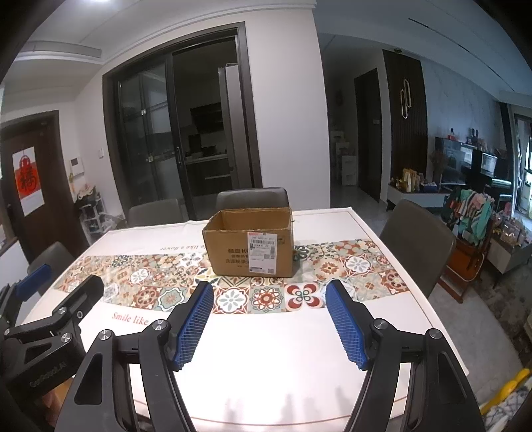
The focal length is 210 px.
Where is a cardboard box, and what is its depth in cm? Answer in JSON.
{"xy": [239, 237], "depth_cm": 51.0}
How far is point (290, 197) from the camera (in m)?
1.77
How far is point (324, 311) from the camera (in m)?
0.43
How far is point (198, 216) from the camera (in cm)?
289.9
